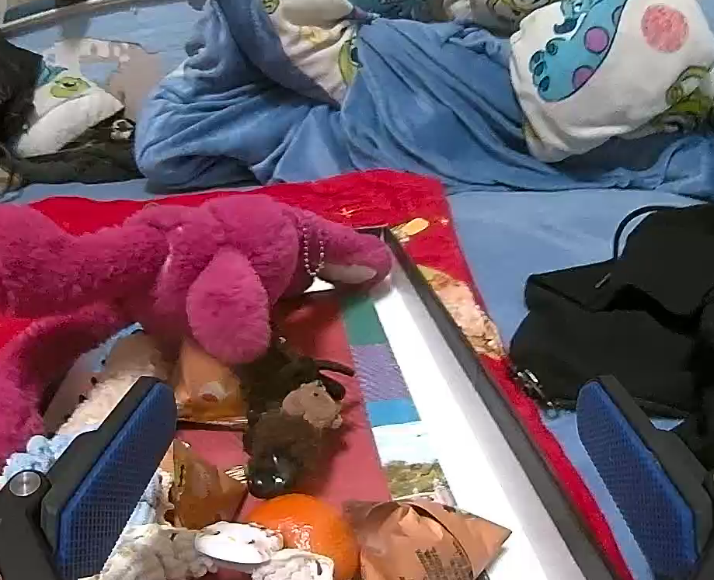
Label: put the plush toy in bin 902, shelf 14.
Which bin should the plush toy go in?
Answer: The plush toy should go in bin 902.
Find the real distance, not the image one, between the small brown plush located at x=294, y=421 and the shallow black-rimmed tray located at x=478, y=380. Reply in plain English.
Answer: 3.2 inches
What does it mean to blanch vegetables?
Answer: Boil them briefly, then cool them quickly
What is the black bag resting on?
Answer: The black bag is resting on the blue bed sheet.
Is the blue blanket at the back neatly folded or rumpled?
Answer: The blue blanket is rumpled.
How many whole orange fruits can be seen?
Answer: Just one
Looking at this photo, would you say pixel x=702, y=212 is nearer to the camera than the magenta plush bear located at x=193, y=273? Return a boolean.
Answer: False
